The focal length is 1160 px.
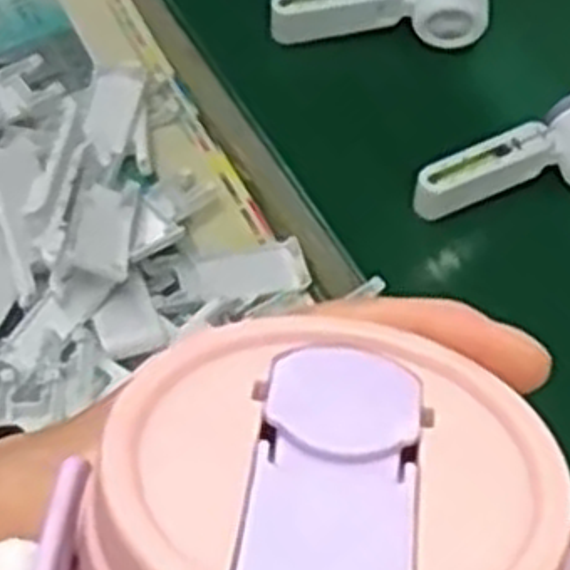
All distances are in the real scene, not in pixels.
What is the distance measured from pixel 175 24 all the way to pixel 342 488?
736 mm

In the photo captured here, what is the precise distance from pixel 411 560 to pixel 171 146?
0.661 metres

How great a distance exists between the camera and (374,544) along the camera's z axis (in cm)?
17.8

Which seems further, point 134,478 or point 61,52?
point 61,52

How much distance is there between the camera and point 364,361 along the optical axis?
0.213 meters

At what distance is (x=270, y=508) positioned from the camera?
7.14 inches

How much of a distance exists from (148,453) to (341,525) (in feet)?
0.108

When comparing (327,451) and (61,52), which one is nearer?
(327,451)

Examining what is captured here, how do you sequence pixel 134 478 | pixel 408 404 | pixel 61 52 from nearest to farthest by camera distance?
pixel 134 478 → pixel 408 404 → pixel 61 52

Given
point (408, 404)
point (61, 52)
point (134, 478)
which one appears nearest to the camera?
point (134, 478)

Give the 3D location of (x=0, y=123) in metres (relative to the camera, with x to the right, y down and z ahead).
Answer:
(-0.189, -0.108, 0.769)

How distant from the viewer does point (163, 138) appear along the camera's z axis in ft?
2.672

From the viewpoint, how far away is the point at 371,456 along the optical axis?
19.4 cm

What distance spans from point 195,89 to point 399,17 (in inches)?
6.76

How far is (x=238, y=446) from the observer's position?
193mm

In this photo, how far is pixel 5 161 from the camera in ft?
2.475

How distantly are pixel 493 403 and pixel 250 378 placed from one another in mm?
43

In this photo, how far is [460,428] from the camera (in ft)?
0.657

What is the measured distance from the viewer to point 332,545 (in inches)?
6.91

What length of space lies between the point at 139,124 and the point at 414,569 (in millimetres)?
665

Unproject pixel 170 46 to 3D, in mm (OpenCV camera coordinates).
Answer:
(-87, -180, 867)

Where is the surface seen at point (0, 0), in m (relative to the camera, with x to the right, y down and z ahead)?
(-0.219, -0.219, 0.887)
